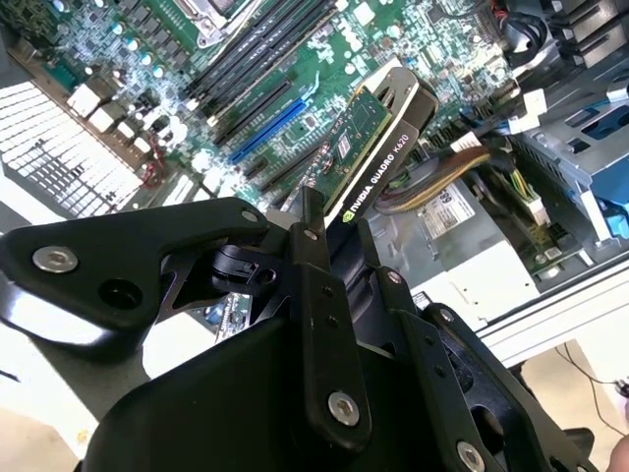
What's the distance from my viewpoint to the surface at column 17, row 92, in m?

0.29 metres

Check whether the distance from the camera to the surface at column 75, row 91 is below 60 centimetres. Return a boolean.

True

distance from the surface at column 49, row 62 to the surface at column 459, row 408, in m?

0.39 metres

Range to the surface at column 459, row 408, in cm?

8 centimetres

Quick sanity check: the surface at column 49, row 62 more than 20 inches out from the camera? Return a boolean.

False

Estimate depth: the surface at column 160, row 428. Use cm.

5 centimetres

